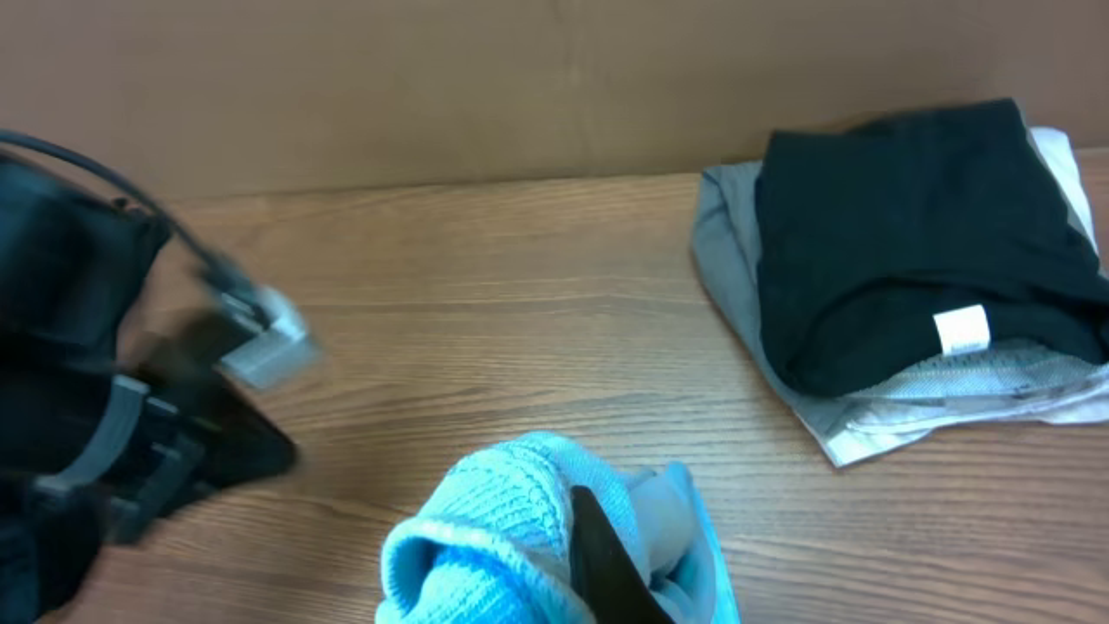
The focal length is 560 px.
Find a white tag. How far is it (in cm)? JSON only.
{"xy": [960, 323], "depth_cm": 34.6}
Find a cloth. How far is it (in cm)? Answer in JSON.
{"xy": [910, 207], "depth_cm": 38.2}
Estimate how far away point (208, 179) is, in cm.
72.7
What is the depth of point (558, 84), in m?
0.538
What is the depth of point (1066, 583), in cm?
40.5
